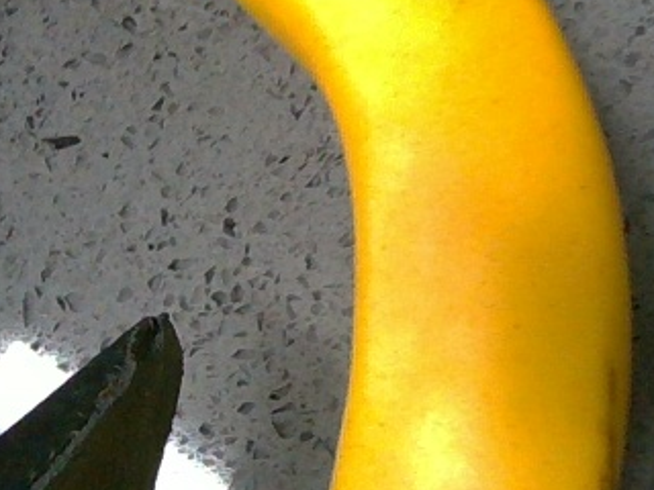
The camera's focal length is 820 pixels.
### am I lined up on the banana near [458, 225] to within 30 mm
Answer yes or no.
yes

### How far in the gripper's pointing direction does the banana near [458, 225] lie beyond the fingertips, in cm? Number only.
0.6

